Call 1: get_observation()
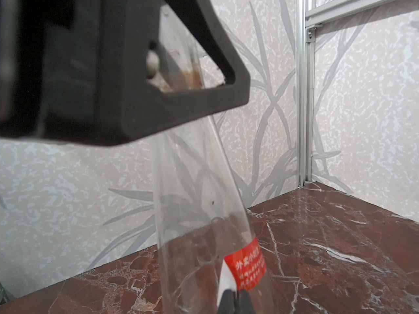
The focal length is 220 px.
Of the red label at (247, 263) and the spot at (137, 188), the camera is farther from the spot at (137, 188).
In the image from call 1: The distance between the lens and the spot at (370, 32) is 43 centimeters.
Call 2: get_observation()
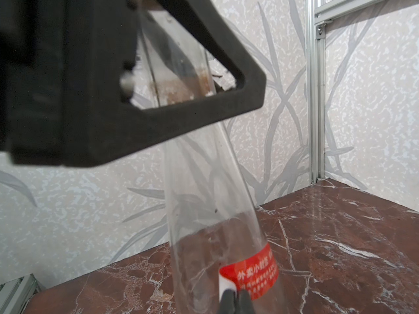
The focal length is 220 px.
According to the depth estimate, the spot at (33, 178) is 44 centimeters from the camera.
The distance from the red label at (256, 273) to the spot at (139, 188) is 44 centimeters.
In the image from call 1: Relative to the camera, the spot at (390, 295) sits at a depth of 26 centimeters.
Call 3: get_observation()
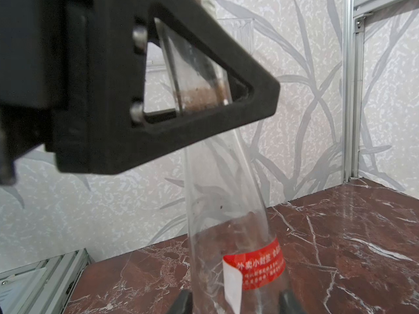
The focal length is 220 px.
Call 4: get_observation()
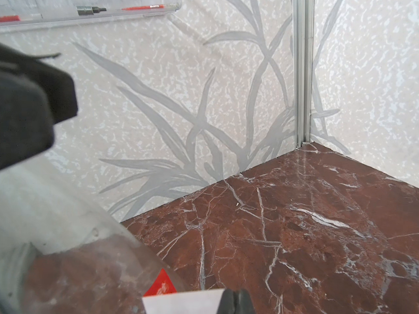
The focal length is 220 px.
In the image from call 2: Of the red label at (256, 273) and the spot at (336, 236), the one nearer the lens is the red label at (256, 273).
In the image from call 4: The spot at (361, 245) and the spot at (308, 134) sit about 37 centimeters from each other.
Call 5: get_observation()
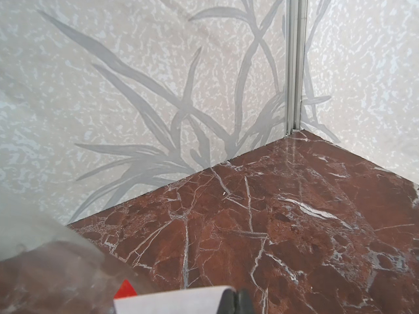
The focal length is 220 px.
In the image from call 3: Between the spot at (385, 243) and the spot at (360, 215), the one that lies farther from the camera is the spot at (360, 215).
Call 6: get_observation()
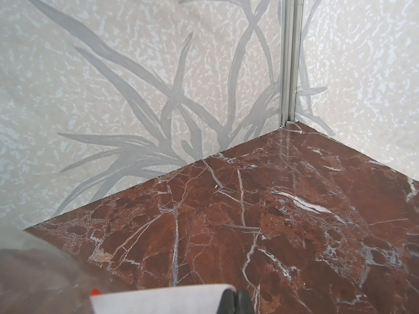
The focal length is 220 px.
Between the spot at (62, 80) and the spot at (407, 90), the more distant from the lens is the spot at (62, 80).
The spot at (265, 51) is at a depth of 52 centimeters.
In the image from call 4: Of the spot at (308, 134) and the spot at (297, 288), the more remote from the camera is the spot at (308, 134).
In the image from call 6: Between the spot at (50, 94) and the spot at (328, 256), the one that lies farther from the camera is the spot at (50, 94).
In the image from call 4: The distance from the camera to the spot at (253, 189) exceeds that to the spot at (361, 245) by 17 centimeters.
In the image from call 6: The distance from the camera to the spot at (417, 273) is 22 centimeters.
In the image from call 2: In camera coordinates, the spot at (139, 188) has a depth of 50 centimeters.
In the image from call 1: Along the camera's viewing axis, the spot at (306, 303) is 27 centimeters out.
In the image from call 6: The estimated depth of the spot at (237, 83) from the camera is 53 centimeters.
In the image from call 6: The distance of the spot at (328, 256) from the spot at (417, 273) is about 10 centimeters.
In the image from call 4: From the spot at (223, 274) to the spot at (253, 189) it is 20 centimeters.
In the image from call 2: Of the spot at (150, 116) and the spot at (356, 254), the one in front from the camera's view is the spot at (150, 116).
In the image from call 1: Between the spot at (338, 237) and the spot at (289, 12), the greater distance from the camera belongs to the spot at (289, 12).
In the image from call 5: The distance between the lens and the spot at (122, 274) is 32 centimeters.
